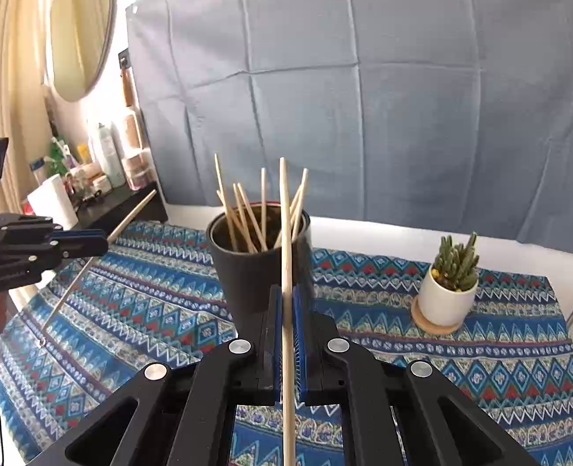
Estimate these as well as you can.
The point at (x=238, y=152) appears at a camera distance of twenty-two inches.
The point at (x=117, y=43) appears at a camera distance of twenty-one inches.
The point at (x=329, y=312) appears at a camera distance of fourteen inches.
The point at (x=464, y=83) appears at a camera distance of twelve inches.
The point at (x=342, y=371) appears at a camera distance of three inches.
